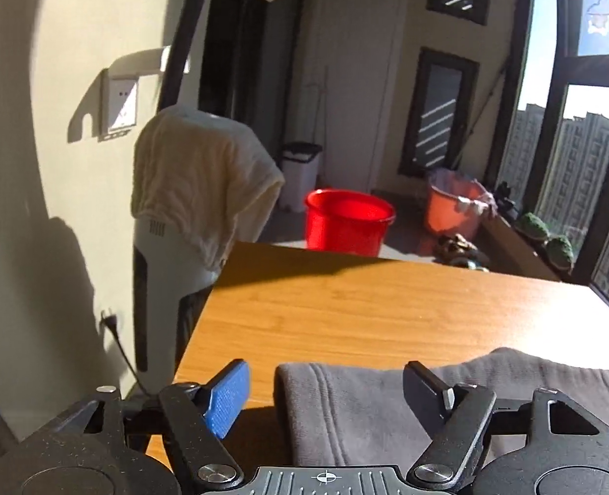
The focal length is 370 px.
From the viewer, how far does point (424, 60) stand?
2.25m

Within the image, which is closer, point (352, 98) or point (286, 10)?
point (286, 10)

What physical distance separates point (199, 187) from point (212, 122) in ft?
0.29

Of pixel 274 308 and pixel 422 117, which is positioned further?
pixel 422 117

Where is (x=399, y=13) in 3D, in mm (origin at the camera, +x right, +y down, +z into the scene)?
(621, -1635, 2115)

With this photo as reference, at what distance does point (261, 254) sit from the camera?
475 mm

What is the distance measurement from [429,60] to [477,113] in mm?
516

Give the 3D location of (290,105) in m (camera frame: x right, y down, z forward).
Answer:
(-0.102, -0.992, 2.433)

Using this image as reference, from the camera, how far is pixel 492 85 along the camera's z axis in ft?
7.33

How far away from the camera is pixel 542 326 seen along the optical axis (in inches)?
15.50

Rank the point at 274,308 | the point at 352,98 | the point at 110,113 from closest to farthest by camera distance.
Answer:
the point at 274,308 < the point at 110,113 < the point at 352,98

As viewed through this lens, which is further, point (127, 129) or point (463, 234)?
point (463, 234)

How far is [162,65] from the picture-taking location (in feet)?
1.61

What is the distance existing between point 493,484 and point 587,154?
1933 mm

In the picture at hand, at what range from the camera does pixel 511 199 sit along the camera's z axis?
85.21 inches

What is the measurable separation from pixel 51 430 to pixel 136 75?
626 mm

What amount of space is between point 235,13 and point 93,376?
5.246 feet

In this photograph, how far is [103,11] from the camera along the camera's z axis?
1.422 ft

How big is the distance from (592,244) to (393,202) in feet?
4.86

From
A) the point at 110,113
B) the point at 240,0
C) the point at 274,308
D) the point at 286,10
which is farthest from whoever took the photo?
the point at 286,10

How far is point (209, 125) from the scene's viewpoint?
0.44 metres

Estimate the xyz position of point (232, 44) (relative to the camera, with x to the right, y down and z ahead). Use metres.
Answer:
(-0.348, -0.956, 1.521)

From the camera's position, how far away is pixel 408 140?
2.50m
